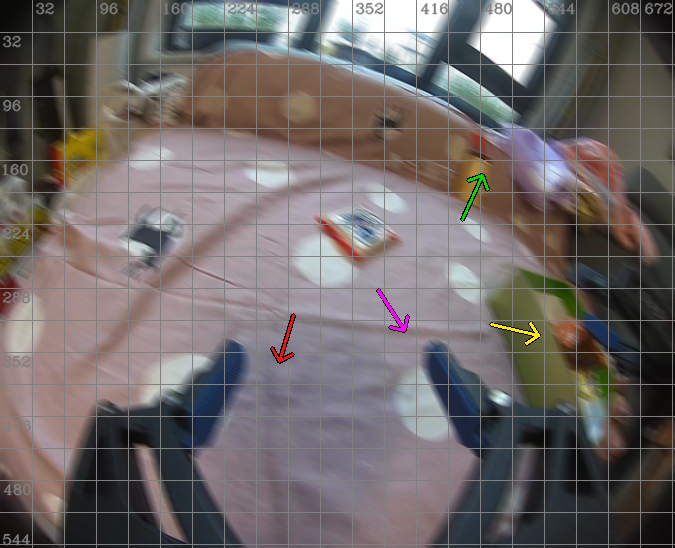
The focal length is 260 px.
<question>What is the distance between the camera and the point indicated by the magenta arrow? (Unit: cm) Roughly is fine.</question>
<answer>The point indicated by the magenta arrow is at a depth of 25 cm.</answer>
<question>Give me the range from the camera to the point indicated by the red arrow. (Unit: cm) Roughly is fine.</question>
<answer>The point indicated by the red arrow has a depth from the camera of 19 cm.</answer>
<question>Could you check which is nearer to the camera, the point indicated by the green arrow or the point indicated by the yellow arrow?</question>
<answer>Of the two, the point indicated by the green arrow and the point indicated by the yellow arrow, the one nearest the camera is the point indicated by the yellow arrow.</answer>
